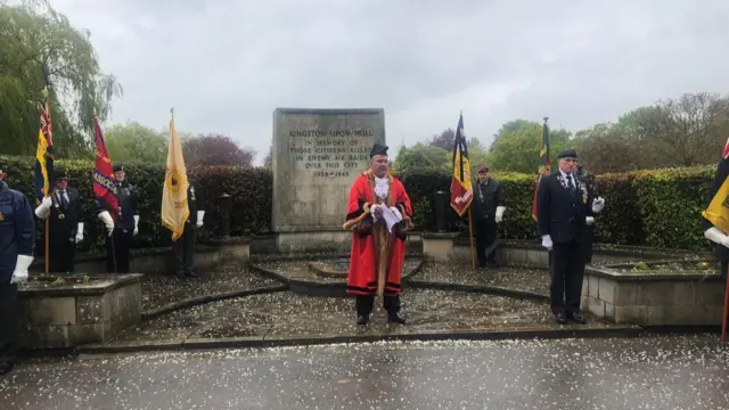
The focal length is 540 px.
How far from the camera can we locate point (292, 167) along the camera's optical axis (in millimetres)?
12234

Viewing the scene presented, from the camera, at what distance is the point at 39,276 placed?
5.94 meters

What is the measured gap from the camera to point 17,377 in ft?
15.2

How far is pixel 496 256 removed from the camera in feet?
34.9

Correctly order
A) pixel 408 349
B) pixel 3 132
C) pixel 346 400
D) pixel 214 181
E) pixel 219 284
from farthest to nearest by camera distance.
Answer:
pixel 3 132, pixel 214 181, pixel 219 284, pixel 408 349, pixel 346 400

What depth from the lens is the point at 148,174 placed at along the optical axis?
10.5 m

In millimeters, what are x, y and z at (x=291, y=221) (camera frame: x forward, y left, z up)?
(12289, 1684, -379)

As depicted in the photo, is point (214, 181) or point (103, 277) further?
point (214, 181)

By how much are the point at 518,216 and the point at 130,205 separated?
7.63 m

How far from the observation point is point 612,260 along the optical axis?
9625 millimetres

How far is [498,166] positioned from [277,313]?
44.9m

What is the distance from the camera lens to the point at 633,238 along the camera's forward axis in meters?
10.4

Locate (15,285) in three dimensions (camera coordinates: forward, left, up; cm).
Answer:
(500, 326, -75)

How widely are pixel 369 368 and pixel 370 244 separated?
1.63 meters

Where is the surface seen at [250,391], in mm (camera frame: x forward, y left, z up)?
(4129, 882, -1434)

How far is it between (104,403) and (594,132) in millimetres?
44993

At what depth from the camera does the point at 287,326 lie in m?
6.00

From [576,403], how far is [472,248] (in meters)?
6.46

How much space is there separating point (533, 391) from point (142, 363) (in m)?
3.39

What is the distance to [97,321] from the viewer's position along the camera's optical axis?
5.30m

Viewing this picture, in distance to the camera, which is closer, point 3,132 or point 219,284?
point 219,284

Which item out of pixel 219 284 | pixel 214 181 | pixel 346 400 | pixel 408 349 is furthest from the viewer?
pixel 214 181
